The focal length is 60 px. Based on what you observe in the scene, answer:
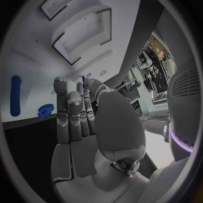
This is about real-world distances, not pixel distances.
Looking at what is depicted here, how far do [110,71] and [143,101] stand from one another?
370.9cm

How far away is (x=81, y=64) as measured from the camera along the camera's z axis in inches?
4.06

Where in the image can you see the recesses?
(82, 35)

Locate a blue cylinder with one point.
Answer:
[15,95]

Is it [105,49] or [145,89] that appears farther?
[145,89]

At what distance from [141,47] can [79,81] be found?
23.5cm

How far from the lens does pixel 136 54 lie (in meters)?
0.173

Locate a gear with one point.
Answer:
[44,111]

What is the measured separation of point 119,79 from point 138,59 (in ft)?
8.349

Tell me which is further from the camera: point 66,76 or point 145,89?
point 145,89

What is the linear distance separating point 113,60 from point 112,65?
20mm

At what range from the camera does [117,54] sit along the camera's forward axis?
5.06 inches

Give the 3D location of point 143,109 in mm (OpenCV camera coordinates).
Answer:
(2664, 408, 2897)

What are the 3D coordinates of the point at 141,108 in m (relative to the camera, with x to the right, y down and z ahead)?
(2.520, 0.361, 2.899)

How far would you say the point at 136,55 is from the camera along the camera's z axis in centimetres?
18.3

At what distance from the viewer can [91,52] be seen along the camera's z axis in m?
0.089

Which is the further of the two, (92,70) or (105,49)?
(92,70)

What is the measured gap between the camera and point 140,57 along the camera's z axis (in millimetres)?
1892

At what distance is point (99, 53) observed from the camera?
0.101m

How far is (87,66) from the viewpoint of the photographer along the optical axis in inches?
4.45
